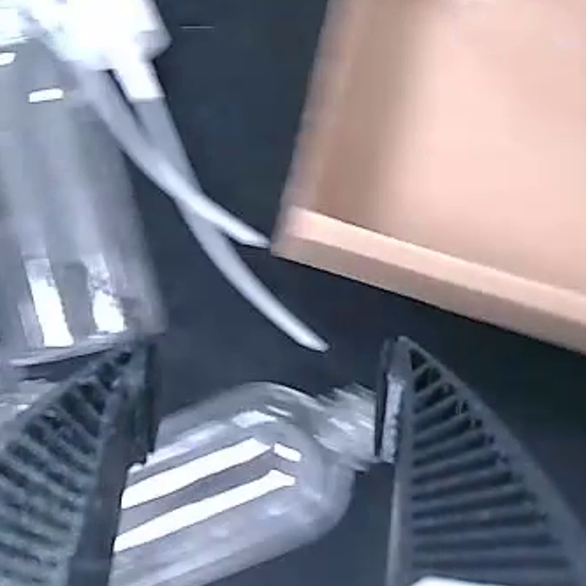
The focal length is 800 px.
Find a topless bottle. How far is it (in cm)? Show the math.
Pixel: (206, 491)
Edges: (198, 403), (260, 562)
Size in pixels = sqrt((260 - 198)**2 + (562 - 403)**2) = 171 px
Real size ~ 4.8 cm
Distance from the camera = focal length * real size / size in pixels = 800 * 4.8 / 171 = 22.5 cm
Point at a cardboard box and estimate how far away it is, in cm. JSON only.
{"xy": [474, 289], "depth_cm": 18.5}
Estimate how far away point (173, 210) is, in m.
0.240
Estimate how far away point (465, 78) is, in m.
0.250
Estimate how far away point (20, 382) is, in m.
0.230
